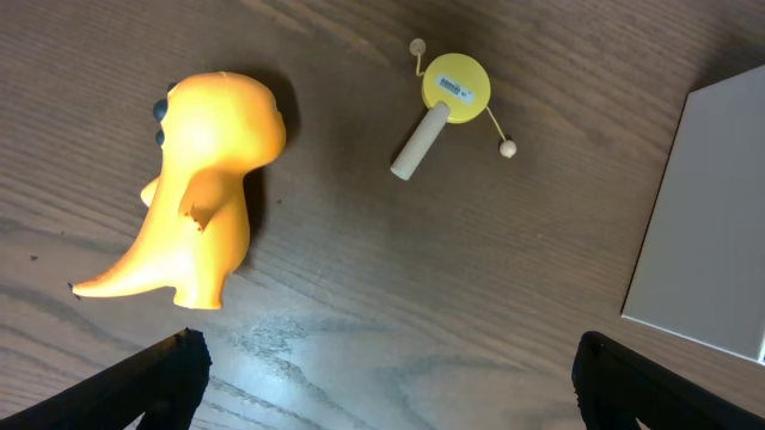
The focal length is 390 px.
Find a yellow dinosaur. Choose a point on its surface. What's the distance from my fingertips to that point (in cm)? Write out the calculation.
Where the fingertips would meet: pixel (382, 352), depth ≈ 9.5 cm
Yellow dinosaur: pixel (221, 135), depth ≈ 21.3 cm
Forward = object depth - fingertip depth = 21.3 - 9.5 = 11.8 cm
Right of the fingertips ≈ -9.0 cm
Down from the fingertips ≈ -7.8 cm
Total distance = sqrt(forward^2 + right^2 + down^2) = sqrt(11.8^2 + (-9.0)^2 + (-7.8)^2) = 16.8 cm
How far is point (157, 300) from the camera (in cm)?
26.3
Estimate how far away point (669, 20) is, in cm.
30.5
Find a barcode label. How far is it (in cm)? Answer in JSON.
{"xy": [445, 81], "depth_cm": 27.5}
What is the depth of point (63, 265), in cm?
25.8
